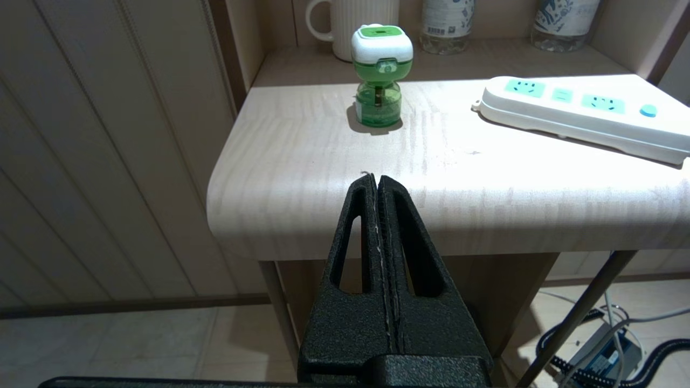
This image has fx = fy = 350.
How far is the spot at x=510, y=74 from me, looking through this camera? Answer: 428 millimetres
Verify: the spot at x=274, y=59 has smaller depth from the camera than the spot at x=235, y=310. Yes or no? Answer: yes
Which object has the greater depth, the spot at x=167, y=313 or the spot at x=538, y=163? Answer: the spot at x=167, y=313
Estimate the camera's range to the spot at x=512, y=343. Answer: 992 millimetres
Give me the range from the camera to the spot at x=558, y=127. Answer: 324 millimetres
